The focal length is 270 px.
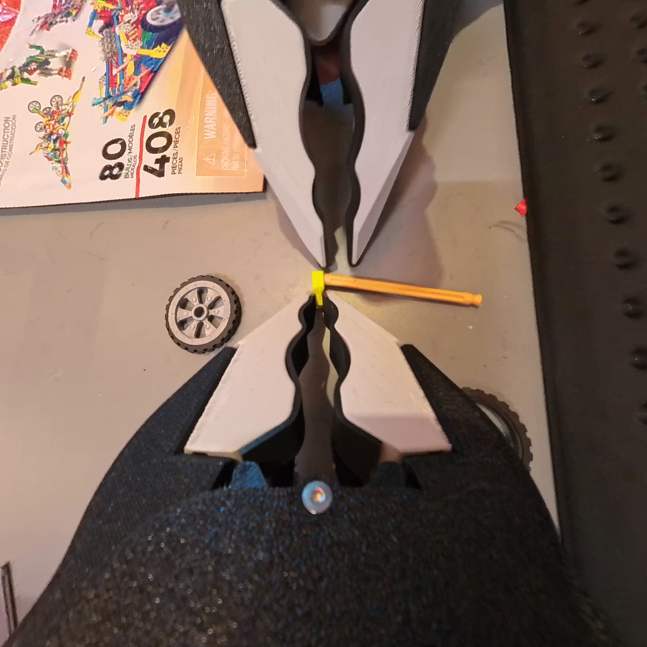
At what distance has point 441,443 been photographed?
6.5cm

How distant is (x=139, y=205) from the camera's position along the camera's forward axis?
7.36 inches

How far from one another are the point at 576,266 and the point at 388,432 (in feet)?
0.42

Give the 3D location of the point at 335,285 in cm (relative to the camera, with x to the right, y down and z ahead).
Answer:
(0.6, -2.1, 15.1)

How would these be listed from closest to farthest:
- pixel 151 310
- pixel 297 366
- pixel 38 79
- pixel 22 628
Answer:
pixel 22 628, pixel 297 366, pixel 151 310, pixel 38 79

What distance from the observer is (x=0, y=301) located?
7.34 inches

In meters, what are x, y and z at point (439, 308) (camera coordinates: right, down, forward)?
(0.062, -0.008, 0.146)

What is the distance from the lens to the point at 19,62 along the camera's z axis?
0.22 meters

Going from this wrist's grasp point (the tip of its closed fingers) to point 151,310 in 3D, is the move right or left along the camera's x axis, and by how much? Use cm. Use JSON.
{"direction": "left", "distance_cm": 10.8}

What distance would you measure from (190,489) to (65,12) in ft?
1.26

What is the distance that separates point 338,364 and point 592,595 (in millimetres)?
134

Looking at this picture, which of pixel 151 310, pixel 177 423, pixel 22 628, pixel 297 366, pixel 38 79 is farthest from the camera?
pixel 38 79

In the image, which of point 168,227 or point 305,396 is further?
point 168,227

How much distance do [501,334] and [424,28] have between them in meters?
0.13

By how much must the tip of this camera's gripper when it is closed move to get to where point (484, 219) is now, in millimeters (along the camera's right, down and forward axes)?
(90, -43, 0)

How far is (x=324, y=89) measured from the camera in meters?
0.18

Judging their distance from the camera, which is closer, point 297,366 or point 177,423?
point 177,423

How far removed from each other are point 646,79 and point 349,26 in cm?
15.7

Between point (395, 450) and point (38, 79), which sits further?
point (38, 79)

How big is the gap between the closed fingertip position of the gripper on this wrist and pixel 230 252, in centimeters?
6.7

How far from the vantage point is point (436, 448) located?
64mm

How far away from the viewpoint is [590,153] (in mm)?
131

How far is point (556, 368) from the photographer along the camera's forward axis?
4.95 inches

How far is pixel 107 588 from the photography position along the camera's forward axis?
0.134 feet

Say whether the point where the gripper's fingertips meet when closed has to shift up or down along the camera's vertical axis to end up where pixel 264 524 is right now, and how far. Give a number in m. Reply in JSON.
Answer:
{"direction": "down", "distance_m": 0.051}

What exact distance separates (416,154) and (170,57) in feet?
0.62

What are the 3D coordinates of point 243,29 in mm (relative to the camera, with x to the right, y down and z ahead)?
(-27, -97, 90)
